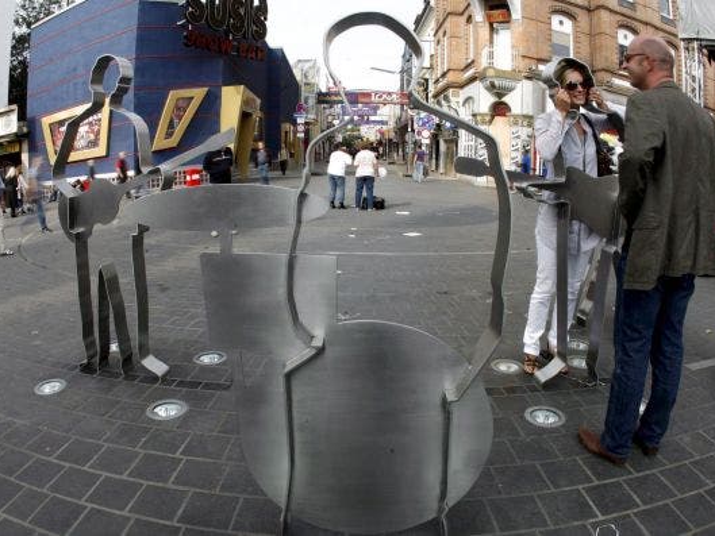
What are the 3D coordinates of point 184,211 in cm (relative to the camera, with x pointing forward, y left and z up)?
(297, 96, 32)

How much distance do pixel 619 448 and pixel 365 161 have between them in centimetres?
1059

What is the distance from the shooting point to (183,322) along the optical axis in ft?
16.4

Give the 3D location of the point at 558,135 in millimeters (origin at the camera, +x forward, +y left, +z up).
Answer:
(3113, -1225, 805)

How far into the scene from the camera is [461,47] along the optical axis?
30.7 metres

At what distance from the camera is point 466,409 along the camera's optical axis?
1844 mm

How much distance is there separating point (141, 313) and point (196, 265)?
3947 mm

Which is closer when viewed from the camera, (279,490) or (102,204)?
(279,490)

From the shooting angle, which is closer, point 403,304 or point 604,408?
point 604,408

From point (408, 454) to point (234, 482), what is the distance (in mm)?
1038

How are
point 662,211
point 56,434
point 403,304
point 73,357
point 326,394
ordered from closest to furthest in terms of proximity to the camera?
point 326,394 < point 662,211 < point 56,434 < point 73,357 < point 403,304

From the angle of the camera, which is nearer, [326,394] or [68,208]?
[326,394]

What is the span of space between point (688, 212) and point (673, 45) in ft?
119

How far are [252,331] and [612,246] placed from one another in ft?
7.71

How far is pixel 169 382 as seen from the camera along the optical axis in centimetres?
364

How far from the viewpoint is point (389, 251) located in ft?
27.8

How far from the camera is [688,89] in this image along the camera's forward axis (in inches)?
333

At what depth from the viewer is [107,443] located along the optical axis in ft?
9.41

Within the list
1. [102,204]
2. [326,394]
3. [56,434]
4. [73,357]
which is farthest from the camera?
[73,357]

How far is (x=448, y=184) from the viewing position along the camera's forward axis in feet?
88.3

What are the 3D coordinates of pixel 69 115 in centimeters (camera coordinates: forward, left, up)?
(2330, 1239, 660)

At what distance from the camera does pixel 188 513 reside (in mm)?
2274

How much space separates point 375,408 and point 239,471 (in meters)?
1.09
